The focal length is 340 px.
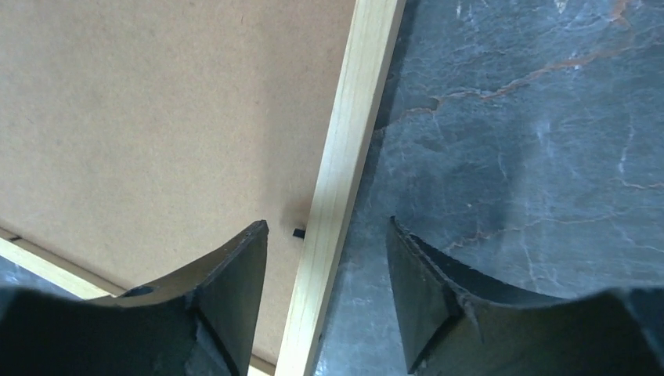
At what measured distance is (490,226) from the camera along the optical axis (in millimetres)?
139

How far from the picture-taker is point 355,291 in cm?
16.6

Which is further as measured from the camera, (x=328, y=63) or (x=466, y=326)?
(x=328, y=63)

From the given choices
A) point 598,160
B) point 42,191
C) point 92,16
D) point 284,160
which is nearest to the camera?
point 598,160

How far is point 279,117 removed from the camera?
155mm

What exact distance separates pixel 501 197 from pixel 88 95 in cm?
22.0

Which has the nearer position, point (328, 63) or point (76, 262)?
point (328, 63)

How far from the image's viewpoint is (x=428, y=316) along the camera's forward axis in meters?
0.09

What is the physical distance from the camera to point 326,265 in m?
0.16

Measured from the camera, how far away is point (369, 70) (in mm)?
132

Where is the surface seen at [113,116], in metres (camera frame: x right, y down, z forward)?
(-0.120, -0.041, 0.187)

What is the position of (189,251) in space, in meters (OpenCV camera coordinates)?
(-0.080, 0.036, 0.192)

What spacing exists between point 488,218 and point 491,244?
11mm

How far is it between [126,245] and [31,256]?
0.276 feet

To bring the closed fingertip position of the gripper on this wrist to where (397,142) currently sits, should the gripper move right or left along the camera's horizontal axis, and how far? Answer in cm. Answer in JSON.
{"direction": "right", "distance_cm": 3.0}

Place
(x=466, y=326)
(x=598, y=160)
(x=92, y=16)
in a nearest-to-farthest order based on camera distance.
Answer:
(x=466, y=326)
(x=598, y=160)
(x=92, y=16)

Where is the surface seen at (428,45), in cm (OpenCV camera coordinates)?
(3.9, -5.6, 13.2)

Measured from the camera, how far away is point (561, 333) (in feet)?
0.14

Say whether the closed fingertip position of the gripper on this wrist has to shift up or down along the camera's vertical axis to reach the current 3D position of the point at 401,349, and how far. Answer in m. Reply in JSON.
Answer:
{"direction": "down", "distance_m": 0.062}

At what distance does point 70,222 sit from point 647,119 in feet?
0.99

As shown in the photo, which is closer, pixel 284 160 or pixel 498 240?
pixel 498 240

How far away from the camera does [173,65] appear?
167 mm

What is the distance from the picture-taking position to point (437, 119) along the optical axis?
137mm

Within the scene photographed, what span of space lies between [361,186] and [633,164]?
0.328 feet

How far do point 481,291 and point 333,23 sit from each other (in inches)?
4.58

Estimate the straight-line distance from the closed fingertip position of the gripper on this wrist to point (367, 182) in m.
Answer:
0.03

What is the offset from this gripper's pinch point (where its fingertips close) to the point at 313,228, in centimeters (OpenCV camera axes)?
(-0.6, 0.1, 0.4)
